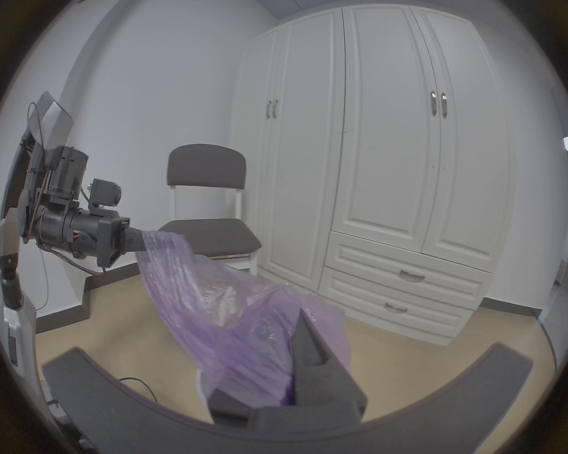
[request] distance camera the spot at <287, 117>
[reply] 0.689 m.
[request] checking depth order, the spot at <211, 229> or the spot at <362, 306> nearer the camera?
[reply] The spot at <211, 229>.
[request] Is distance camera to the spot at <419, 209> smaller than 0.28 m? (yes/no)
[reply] No.
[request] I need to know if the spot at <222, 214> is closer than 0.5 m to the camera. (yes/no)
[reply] No.
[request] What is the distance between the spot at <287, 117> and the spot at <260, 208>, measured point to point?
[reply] 0.532 m.
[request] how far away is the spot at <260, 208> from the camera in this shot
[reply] 0.910 m.
